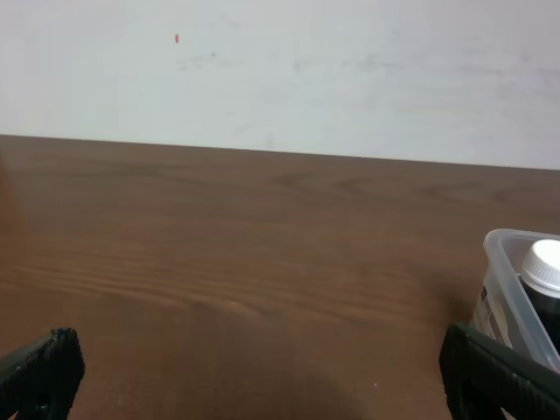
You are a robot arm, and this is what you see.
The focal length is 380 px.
The white cap at (x=557, y=266) is located 210 millimeters from the end effector's fingertips.
